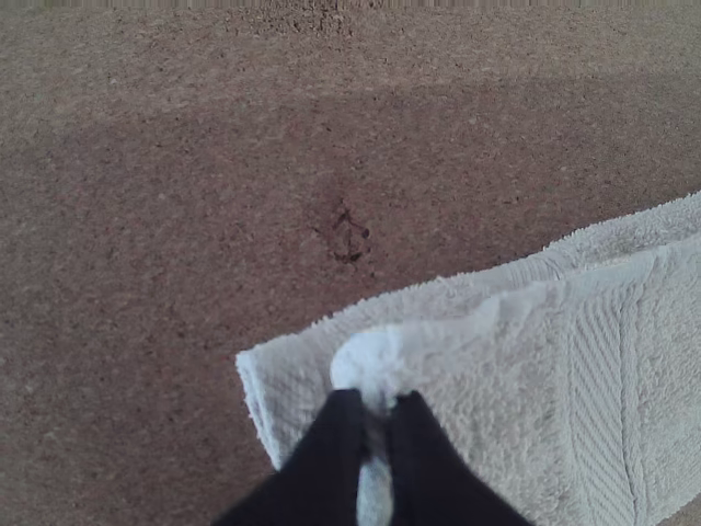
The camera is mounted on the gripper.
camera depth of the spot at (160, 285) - 143 mm
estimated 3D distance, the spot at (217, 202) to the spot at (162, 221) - 15 mm
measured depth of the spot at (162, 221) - 146 mm
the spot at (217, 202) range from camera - 151 mm
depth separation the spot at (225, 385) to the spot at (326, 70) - 22 mm
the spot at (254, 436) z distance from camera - 143 mm
